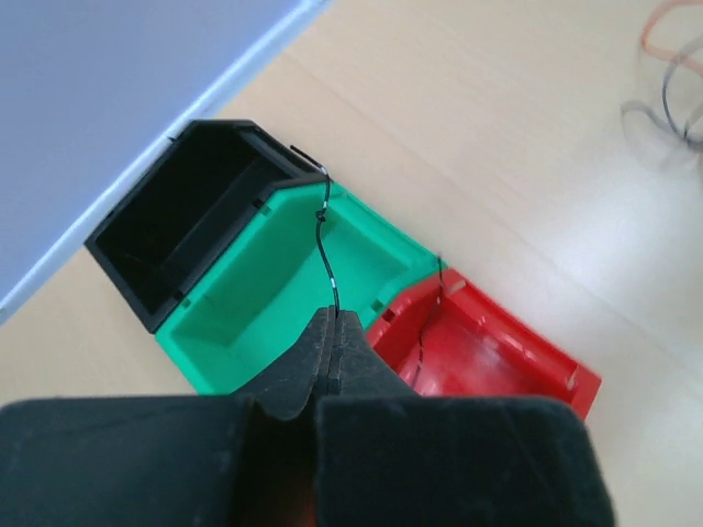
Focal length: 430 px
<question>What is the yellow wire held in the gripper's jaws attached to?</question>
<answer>The wire at the jaws is dark, not yellow.</answer>
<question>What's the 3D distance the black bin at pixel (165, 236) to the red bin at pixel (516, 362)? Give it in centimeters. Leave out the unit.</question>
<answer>32.2</answer>
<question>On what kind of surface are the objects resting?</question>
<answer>A light, wood-toned surface.</answer>
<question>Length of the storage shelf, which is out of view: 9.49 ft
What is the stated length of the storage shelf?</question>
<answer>The stated length of the storage shelf is 9.49 ft.</answer>
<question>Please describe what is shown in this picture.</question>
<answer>A dark gripper holds a thin wire above a row of black, green and red bins on a pale surface, with more wires lying at the upper right.</answer>
